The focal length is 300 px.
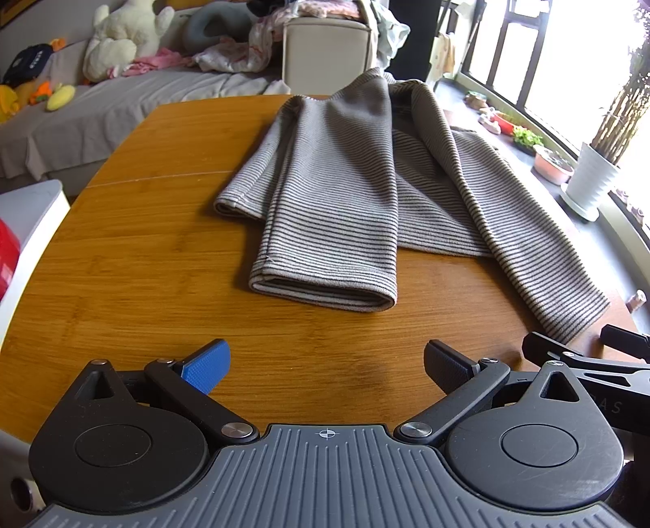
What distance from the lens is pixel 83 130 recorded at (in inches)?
28.72

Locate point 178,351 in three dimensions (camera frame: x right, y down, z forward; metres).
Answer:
(-0.085, 0.048, 0.157)

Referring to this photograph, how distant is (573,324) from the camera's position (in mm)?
172

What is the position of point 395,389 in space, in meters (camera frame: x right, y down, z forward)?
(0.038, 0.066, 0.155)

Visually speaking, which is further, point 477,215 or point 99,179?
point 99,179

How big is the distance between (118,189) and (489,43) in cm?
387.9

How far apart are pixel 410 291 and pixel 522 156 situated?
7.297 feet

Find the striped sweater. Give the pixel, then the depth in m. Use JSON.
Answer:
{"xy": [337, 191], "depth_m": 0.245}

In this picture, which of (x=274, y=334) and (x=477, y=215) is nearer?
(x=274, y=334)

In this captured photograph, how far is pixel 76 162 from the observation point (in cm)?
81.5

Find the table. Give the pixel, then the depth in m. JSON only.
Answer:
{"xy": [134, 260], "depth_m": 0.196}

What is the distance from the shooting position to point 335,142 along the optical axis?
1.001 ft

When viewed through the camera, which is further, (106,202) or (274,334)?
(106,202)

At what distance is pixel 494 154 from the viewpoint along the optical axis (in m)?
0.298

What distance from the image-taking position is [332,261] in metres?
0.197

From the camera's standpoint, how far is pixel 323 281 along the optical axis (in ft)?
0.583

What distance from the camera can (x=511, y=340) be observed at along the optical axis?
0.586ft

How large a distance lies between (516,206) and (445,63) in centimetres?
158.6

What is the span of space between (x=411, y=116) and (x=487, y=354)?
297mm
